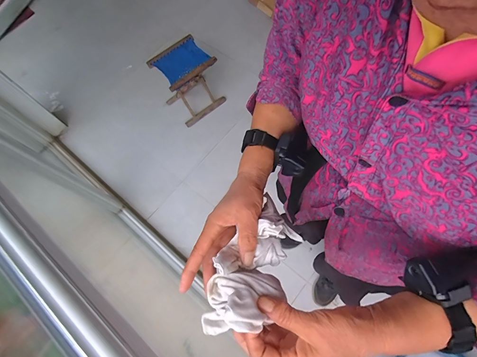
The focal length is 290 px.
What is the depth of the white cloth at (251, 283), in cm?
32.5
